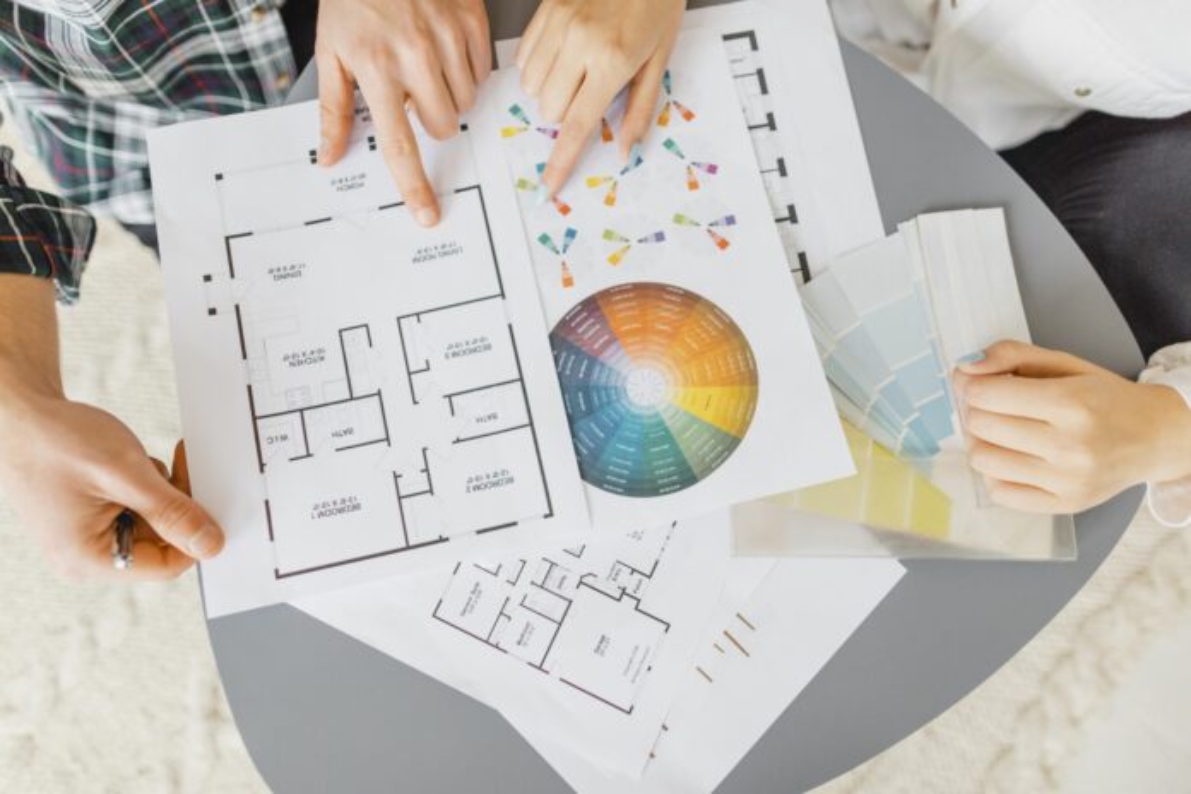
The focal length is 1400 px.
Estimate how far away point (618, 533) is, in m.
0.809
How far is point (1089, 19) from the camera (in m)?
0.869
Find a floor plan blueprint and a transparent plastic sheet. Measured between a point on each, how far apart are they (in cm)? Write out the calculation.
Floor plan blueprint: pixel (356, 365), depth: about 81.6 cm
Transparent plastic sheet: pixel (904, 538), depth: about 81.5 cm
Offset in the image plane: about 33.4 cm
Depth offset = 81.6 - 81.5 = 0.1 cm
Straight-line distance = sqrt(offset in the image plane^2 + depth offset^2) = sqrt(33.4^2 + 0.1^2) = 33.4 cm
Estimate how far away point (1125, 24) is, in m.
0.867
